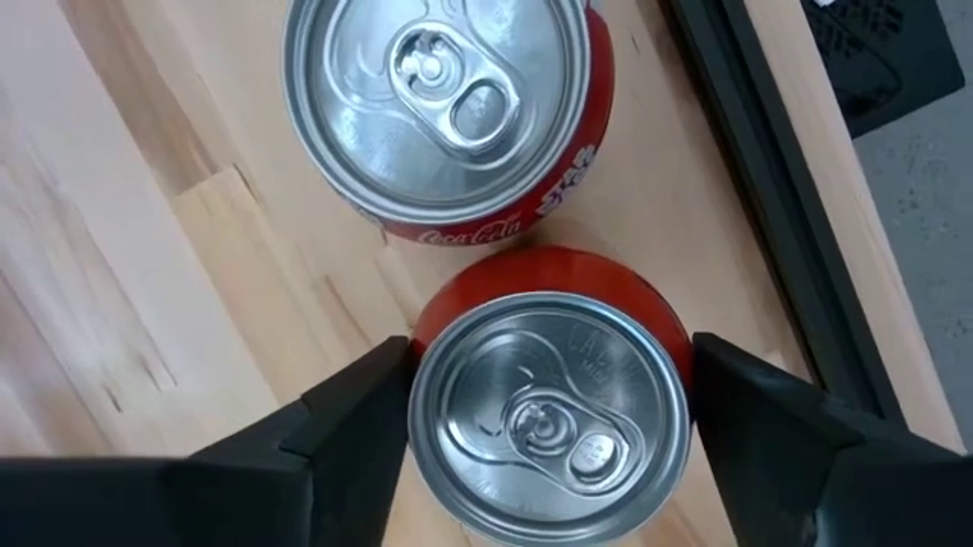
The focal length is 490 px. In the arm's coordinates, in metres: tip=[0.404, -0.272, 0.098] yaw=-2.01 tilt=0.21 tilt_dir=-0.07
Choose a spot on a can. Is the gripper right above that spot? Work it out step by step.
Can: at (549, 412)
Going straight down, the gripper lands at: (541, 362)
Error right in the picture ~ 0.001 m
Error up in the picture ~ 0.000 m
Picture right, in the arm's axes = (cos(yaw), sin(yaw)) = (cos(-2.01), sin(-2.01)) = (-0.425, -0.905)
Picture up, in the arm's axes = (-sin(yaw), cos(yaw)) = (0.905, -0.425)
Move = error right * picture right + error up * picture up = 0.001 * (-0.425, -0.905) + 0.000 * (0.905, -0.425) = (0.000, -0.001) m
New position = tip + move = (0.404, -0.272) + (0.000, -0.001) = (0.404, -0.273) m
Distance to move = sqrt(0.000**2 + (-0.001)**2) = 0.001 m
Lined up (within 0.02 m)? 0.001 < 0.02, so yes
